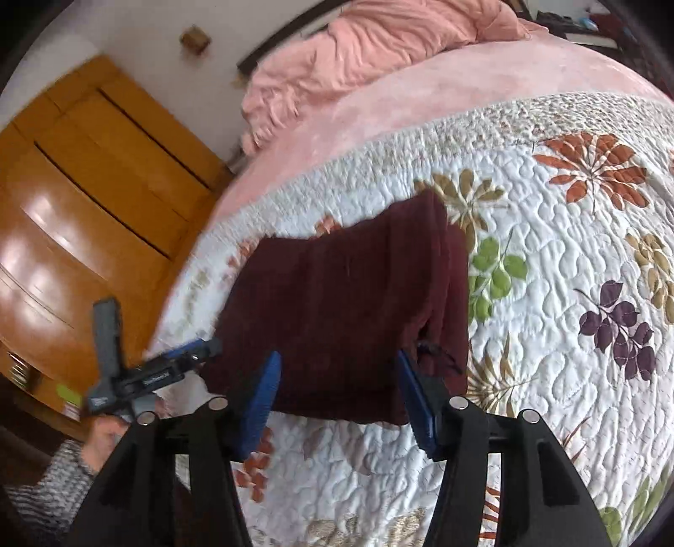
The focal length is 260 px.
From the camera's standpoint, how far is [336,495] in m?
0.175

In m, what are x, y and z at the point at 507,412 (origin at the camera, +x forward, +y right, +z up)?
(0.139, 0.123, -0.090)

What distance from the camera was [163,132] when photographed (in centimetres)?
157.7

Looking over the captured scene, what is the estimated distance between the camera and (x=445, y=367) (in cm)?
14.7

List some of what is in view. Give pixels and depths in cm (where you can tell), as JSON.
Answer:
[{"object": "bunched pink duvet", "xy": [378, 46]}, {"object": "wooden wardrobe", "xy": [84, 211]}, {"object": "dark drawstring", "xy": [437, 353], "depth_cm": 14.5}]

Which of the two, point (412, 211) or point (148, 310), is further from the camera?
point (148, 310)

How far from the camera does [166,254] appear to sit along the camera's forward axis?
5.294 feet

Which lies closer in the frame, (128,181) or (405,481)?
(405,481)

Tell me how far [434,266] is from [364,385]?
0.301ft

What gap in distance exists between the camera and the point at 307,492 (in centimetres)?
18.9

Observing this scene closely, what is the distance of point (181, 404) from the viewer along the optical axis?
1.266 ft

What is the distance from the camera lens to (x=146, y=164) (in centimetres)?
147.2

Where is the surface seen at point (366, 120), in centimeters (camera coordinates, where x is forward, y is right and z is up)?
(57.2, 7.8, 43.7)

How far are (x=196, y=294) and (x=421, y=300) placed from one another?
0.581m

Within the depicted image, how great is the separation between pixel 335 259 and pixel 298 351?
92mm

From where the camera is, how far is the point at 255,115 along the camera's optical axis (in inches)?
41.66

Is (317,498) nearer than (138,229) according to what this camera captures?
Yes
